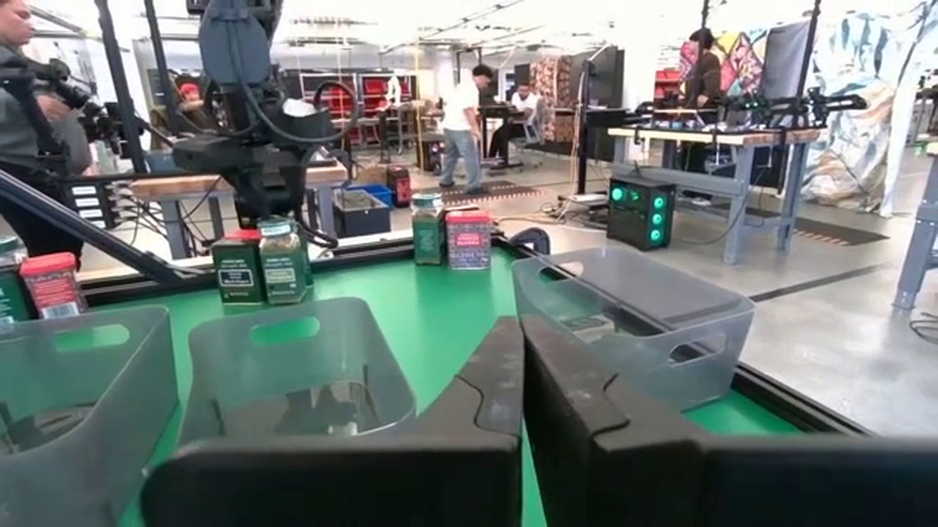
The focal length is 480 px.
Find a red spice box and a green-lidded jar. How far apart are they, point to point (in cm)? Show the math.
Red spice box: at (47, 271), depth ~ 56.2 cm
Green-lidded jar: at (428, 224), depth ~ 74.7 cm
Gap in the image plane ~ 44.7 cm
Depth gap = 74.7 - 56.2 = 18.5 cm
Straight-line distance = sqrt(gap in the image plane**2 + depth gap**2) = sqrt(44.7**2 + 18.5**2) = 48.4 cm
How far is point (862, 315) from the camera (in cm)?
234.7
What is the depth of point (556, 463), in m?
0.075
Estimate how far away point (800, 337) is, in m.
2.157
